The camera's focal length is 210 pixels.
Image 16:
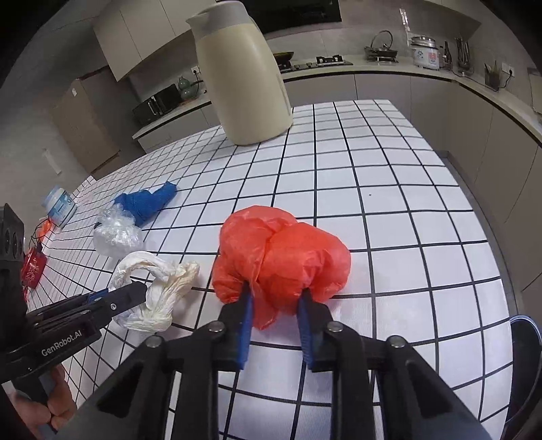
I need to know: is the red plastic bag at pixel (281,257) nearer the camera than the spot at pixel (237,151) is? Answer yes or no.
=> Yes.
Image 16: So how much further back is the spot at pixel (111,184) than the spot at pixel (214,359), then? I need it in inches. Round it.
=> 18 inches.
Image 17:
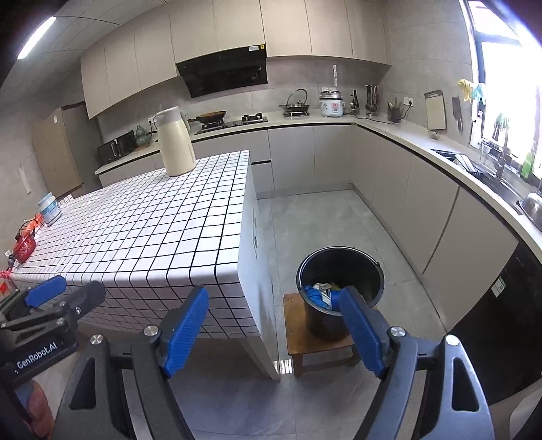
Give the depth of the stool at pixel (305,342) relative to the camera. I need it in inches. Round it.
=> 24 inches.
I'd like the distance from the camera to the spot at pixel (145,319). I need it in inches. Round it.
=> 16 inches.
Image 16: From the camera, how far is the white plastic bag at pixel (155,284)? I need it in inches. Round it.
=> 6 inches.
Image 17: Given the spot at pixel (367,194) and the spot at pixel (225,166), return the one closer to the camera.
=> The spot at pixel (225,166).
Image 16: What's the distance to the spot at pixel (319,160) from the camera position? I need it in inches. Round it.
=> 10 inches.
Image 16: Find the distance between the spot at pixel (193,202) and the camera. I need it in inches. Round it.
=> 10 inches.
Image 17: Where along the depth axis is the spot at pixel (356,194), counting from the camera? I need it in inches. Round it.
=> 83 inches.
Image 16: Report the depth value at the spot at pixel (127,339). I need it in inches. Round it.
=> 6 inches.
